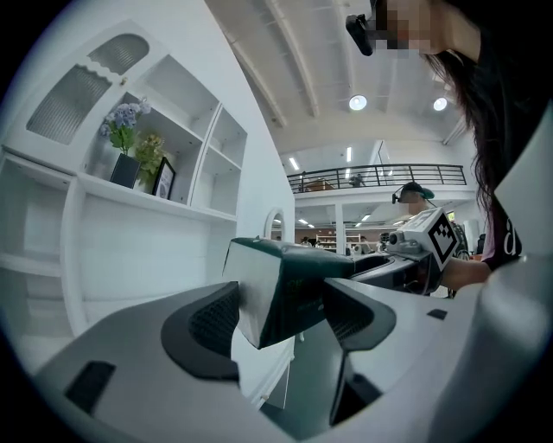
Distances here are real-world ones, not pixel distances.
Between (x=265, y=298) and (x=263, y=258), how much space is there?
0.111ft

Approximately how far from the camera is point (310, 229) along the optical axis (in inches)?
248.64

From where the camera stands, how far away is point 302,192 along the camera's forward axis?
453.1 centimetres

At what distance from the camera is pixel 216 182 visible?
861mm

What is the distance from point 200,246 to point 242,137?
81.5cm

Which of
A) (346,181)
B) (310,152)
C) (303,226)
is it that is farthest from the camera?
(303,226)

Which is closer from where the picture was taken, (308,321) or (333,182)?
(308,321)

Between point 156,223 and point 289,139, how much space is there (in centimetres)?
558.3

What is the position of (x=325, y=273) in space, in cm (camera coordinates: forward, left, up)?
(11.9, -4.7, -5.4)

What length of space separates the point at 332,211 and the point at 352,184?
1.259 metres

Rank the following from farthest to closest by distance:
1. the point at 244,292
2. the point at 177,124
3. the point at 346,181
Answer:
the point at 346,181 → the point at 177,124 → the point at 244,292

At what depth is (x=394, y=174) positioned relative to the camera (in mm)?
3647

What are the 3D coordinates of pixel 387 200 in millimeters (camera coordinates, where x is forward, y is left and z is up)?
(3329, -3399, 575)

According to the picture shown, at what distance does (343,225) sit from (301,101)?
4.895 meters

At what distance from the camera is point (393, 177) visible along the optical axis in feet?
11.771

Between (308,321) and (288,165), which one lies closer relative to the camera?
(308,321)

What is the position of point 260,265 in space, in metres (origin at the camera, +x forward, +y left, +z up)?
(0.104, 0.014, -0.038)

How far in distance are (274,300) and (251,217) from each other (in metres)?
1.223

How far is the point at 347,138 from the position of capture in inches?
167.14

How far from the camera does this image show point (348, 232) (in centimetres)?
553.3

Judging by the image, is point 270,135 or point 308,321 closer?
point 308,321

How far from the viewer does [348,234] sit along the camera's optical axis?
5525 mm

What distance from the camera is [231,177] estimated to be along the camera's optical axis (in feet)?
2.638
